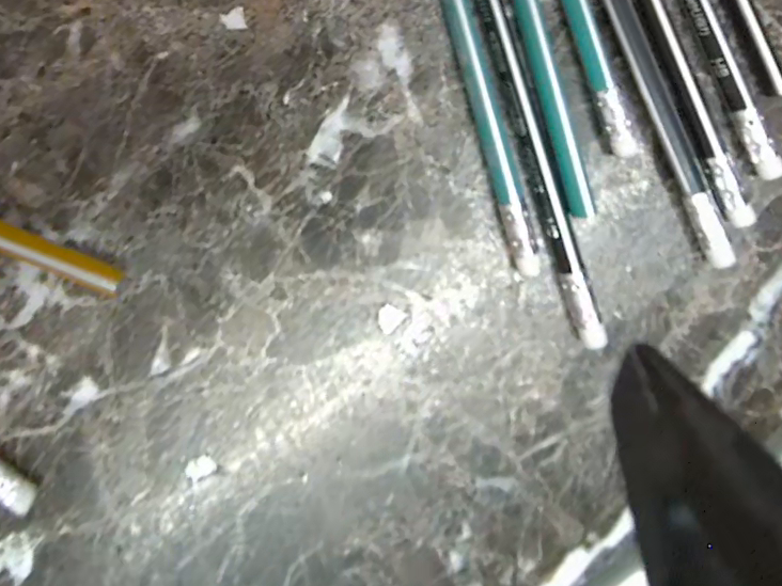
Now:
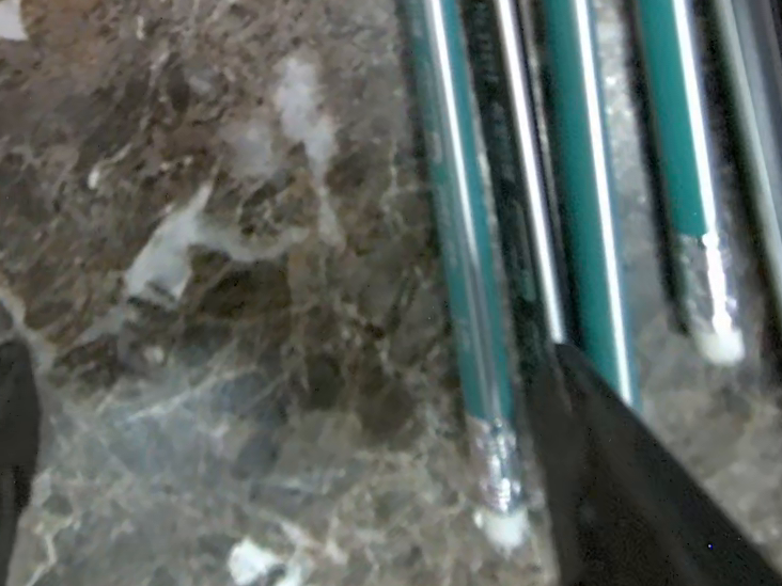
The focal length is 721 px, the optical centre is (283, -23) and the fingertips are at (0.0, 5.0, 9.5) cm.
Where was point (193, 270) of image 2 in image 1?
[343, 145]
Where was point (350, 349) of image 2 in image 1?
[432, 182]
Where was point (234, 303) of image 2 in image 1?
[367, 162]
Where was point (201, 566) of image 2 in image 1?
[362, 323]
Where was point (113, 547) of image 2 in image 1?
[312, 317]
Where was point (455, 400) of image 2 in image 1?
[493, 204]
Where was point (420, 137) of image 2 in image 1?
[455, 58]
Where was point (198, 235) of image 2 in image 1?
[344, 125]
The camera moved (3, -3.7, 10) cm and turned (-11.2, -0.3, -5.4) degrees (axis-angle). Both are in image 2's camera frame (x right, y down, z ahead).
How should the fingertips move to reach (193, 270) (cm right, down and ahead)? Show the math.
Match in image 1: (343, 145)
Lens distortion: small
With the camera's turn undone = (343, 145) rotated by (11.2, 0.3, 5.4) degrees = (336, 6)
Disparity in y = 6 - 270 = -264 px
Pixels from centre = 6 - (-23) = 29 px
Depth = (focal length * move down - pixels from centre * move ahead) / disparity = (721 * (-3.7) - 29 * 10) / (-264) = (-2667.7 - 290) / (-264) = -2957.7 / (-264) = 11.2 cm
Right of the camera ≈ -1.4 cm
Down from the camera ≈ 4.3 cm
Offset = (right, down, depth) - fingertips = (-1.4, 4.3, 11.2) - (0.0, 5.0, 9.5) = (-1.4, -0.7, 1.7) cm
Would closing now pinch that exact spot? no
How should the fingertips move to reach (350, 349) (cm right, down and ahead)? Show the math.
Match in image 1: (432, 182)
Lens distortion: small
With the camera's turn undone = (432, 182) rotated by (11.2, 0.3, 5.4) degrees = (418, 49)
Disparity in y = 49 - 349 = -300 px
Pixels from centre = 49 - (-23) = 72 px
Depth = (focal length * move down - pixels from centre * move ahead) / disparity = (721 * (-3.7) - 72 * 10) / (-300) = (-2667.7 - 720) / (-300) = -3387.7 / (-300) = 11.3 cm
Right of the camera ≈ 1.1 cm
Down from the camera ≈ 5.5 cm
Offset = (right, down, depth) - fingertips = (1.1, 5.5, 11.3) - (0.0, 5.0, 9.5) = (1.1, 0.5, 1.8) cm
Would closing now pinch that exact spot? maybe
